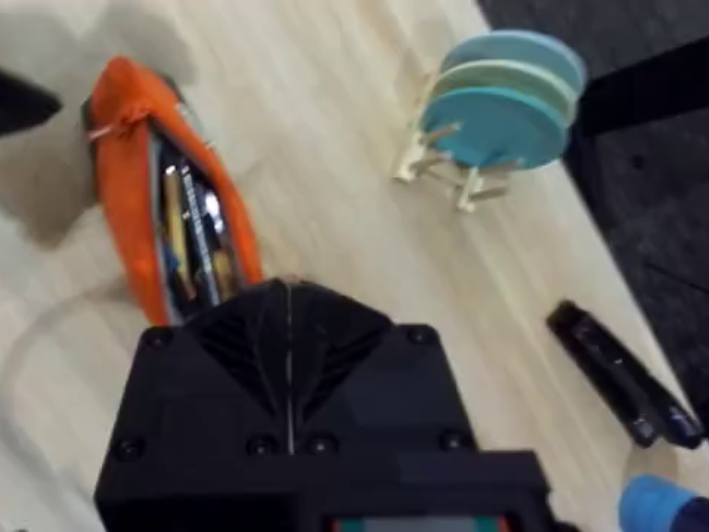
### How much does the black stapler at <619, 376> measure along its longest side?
17.4 centimeters.

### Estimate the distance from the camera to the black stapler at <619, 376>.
52.1 centimeters.

